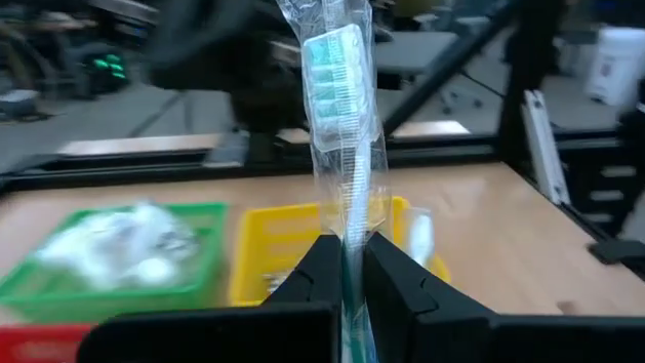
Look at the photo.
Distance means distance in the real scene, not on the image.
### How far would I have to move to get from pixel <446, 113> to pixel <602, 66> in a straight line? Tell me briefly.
Pixel <446, 113> and pixel <602, 66> sit about 1.46 m from each other.

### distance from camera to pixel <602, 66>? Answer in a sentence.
From where the picture was taken, pixel <602, 66> is about 2.96 m away.

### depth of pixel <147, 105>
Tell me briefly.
Pixel <147, 105> sits 3.64 m from the camera.

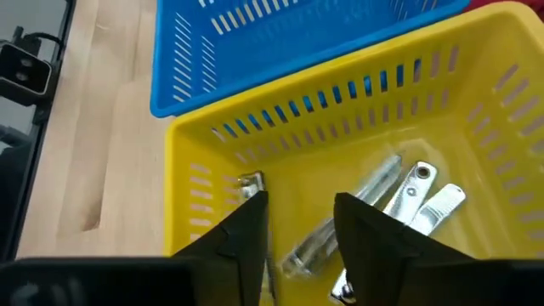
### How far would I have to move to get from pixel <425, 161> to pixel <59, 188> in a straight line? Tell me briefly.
Pixel <425, 161> and pixel <59, 188> sit about 0.29 m from each other.

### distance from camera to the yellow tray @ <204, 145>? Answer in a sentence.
From where the picture was taken, the yellow tray @ <204, 145> is about 0.15 m away.

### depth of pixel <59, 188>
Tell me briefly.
Pixel <59, 188> sits 0.24 m from the camera.

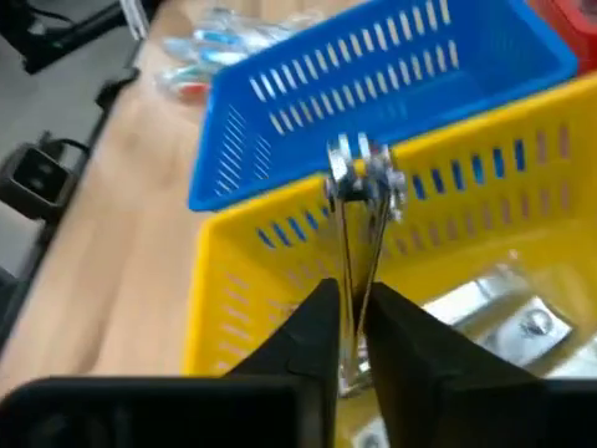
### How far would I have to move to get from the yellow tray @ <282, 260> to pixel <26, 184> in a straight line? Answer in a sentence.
The yellow tray @ <282, 260> and pixel <26, 184> sit about 0.26 m from each other.

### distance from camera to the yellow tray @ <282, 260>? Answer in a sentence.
From where the picture was taken, the yellow tray @ <282, 260> is about 0.17 m away.

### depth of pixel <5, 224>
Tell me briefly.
Pixel <5, 224> sits 2.50 m from the camera.

